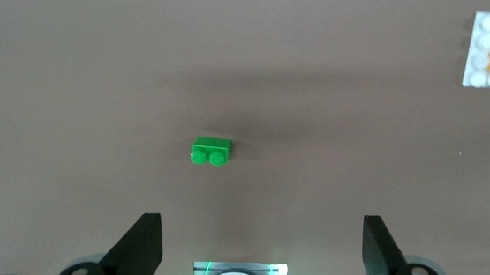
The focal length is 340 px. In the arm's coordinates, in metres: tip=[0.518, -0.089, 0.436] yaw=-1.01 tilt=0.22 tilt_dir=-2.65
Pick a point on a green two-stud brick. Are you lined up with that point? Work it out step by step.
Green two-stud brick: pixel (208, 149)
Going straight down, the gripper lands at: (282, 51)
Error right in the image ≈ -0.131 m
Error up in the image ≈ -0.161 m
Image right, in the arm's axes = (cos(yaw), sin(yaw)) = (cos(-1.01), sin(-1.01)) = (0.532, -0.847)
Image up, in the arm's axes = (-sin(yaw), cos(yaw)) = (0.847, 0.532)
Move = error right × image right + error up × image up = -0.131 × (0.532, -0.847) + (-0.161) × (0.847, 0.532) = (-0.206, 0.025) m
New position = tip + move = (0.518, -0.089) + (-0.206, 0.025) = (0.312, -0.064) m
Distance to move = √((-0.206)² + 0.025²) = 0.208 m
Lined up (within 0.02 m)? 0.208 ≥ 0.02, so no
